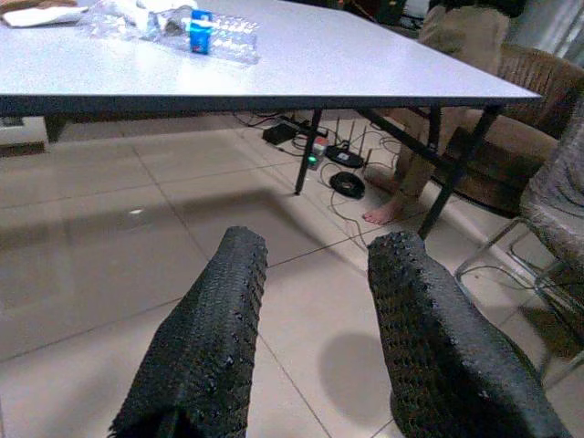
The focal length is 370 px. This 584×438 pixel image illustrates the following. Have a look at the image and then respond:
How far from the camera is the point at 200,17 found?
0.457 meters

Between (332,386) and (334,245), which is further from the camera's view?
(334,245)

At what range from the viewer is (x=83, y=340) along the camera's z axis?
0.841m

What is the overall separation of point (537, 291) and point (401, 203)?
554 mm

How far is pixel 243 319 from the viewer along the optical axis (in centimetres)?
6.8

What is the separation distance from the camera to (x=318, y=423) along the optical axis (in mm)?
824

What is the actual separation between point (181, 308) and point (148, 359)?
10 millimetres

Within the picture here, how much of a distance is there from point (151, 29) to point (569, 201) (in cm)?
110.5

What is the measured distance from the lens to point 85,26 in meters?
0.456

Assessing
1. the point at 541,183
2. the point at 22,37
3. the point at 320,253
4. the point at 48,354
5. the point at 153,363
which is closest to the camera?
the point at 153,363

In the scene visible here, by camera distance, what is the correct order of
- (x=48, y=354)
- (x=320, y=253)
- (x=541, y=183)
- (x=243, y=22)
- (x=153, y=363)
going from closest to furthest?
(x=153, y=363), (x=243, y=22), (x=48, y=354), (x=541, y=183), (x=320, y=253)

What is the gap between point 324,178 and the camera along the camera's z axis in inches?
63.61

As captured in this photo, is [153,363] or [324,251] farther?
[324,251]

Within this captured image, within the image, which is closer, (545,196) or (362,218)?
(545,196)

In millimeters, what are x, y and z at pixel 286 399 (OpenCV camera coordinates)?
(-13, 420, 849)

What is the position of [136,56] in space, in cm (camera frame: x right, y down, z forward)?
(-17.6, -18.2, 41.9)

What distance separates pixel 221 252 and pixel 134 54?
419 millimetres

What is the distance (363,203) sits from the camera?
1.523 metres

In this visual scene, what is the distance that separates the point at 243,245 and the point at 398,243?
0.123 ft

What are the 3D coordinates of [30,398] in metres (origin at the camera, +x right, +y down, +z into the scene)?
(-0.514, 0.359, 0.733)

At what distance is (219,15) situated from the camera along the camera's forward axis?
1.528ft

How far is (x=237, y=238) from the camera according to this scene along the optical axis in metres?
0.091

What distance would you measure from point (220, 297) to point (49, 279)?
107.0 centimetres
